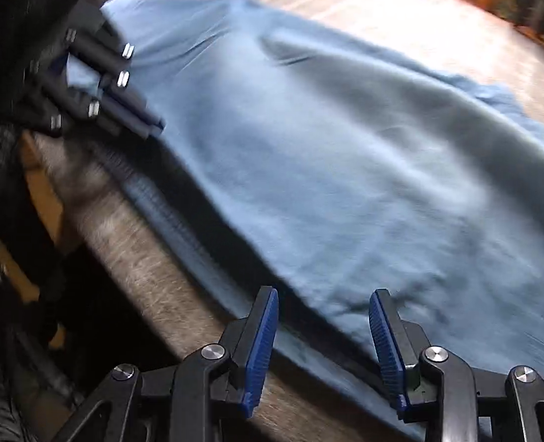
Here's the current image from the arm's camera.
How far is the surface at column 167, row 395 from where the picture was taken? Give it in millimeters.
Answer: About 71 millimeters from the camera.
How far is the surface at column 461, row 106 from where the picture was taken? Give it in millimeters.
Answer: About 165 millimeters from the camera.
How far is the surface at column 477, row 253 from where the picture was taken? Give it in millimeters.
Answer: About 141 millimeters from the camera.
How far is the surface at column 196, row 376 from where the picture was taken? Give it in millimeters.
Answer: About 73 millimeters from the camera.
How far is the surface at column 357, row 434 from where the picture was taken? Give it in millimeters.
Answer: About 119 millimeters from the camera.
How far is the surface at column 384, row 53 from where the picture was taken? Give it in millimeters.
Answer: About 222 millimeters from the camera.
